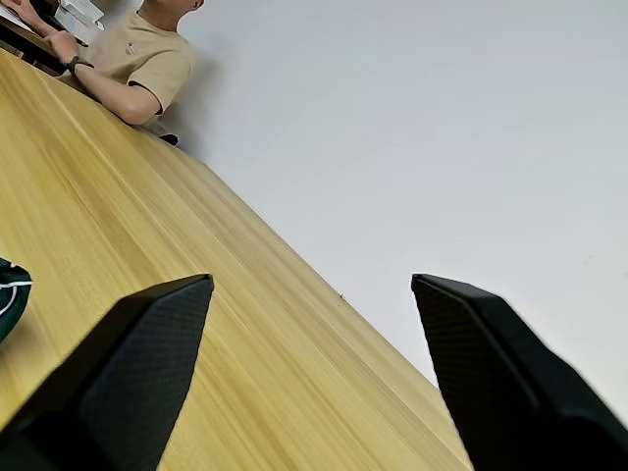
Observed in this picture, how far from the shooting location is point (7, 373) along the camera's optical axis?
0.538 ft

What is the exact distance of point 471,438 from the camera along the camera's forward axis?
0.225 ft

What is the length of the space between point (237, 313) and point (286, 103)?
70.7 cm

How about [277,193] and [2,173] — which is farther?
[277,193]

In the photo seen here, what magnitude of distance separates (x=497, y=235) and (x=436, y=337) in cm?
63.9

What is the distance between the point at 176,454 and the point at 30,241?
0.218 meters

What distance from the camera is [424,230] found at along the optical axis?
675 millimetres

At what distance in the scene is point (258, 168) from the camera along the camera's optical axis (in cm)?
88.3

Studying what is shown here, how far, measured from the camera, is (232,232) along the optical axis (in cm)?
60.2

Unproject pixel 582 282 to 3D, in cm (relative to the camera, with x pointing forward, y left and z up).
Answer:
(56.4, -50.9, -5.5)

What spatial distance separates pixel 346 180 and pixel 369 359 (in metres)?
0.445

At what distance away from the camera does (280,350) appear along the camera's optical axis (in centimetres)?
37.2

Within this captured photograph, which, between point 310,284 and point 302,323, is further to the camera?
point 310,284

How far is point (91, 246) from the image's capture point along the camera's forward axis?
0.987ft

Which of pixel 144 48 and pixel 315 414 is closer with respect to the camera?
pixel 315 414

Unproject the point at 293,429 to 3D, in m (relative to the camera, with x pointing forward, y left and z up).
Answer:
(0.280, 0.019, -0.165)

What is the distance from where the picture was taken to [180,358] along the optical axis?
80 millimetres

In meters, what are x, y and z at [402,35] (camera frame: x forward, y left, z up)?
(0.752, -0.223, 0.549)

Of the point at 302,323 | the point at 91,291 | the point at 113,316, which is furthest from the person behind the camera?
the point at 302,323

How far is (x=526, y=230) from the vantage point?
1.973 ft

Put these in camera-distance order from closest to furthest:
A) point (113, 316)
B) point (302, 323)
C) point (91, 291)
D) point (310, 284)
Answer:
point (113, 316) < point (91, 291) < point (302, 323) < point (310, 284)

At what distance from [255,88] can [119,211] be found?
694 millimetres

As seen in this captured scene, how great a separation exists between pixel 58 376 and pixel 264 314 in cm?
37.7
